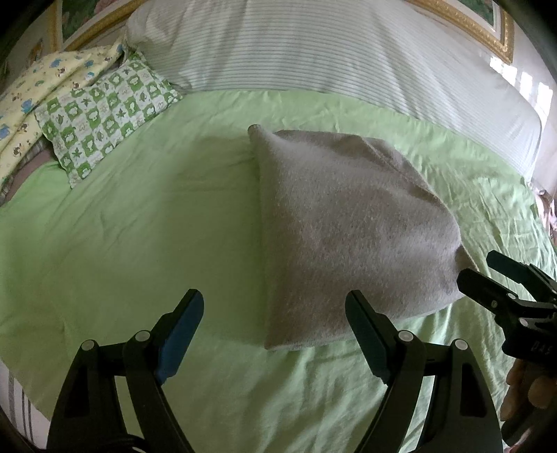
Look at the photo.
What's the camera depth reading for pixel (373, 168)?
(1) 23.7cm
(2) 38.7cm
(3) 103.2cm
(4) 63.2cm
1
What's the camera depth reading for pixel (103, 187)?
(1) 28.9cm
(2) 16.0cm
1
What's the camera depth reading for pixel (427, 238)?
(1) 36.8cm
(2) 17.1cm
2
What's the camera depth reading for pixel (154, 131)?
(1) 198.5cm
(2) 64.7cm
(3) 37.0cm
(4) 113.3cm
3
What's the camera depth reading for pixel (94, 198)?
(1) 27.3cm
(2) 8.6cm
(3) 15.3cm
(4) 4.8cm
1
